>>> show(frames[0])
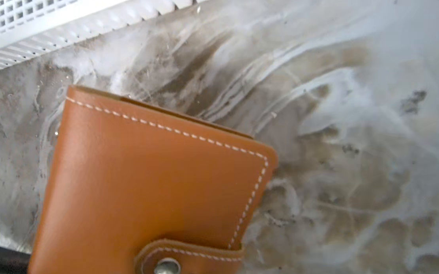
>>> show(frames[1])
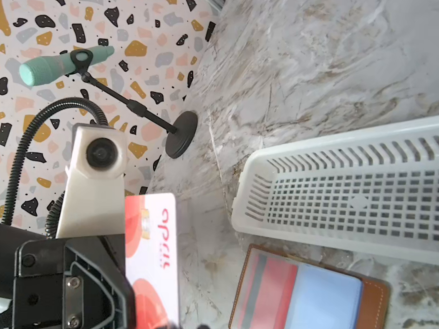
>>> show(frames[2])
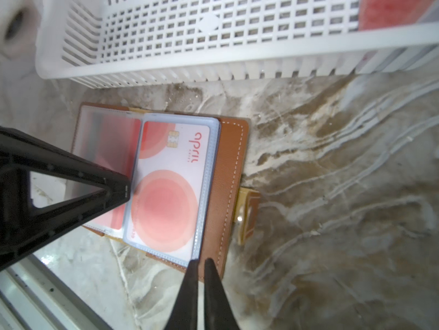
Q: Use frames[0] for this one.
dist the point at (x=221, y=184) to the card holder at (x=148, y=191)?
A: About 2.5 cm
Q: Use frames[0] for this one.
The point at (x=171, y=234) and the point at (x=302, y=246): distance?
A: About 6.1 cm
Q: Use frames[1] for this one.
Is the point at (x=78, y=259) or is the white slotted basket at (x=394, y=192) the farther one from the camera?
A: The white slotted basket at (x=394, y=192)
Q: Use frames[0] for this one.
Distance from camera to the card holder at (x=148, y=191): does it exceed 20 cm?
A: No
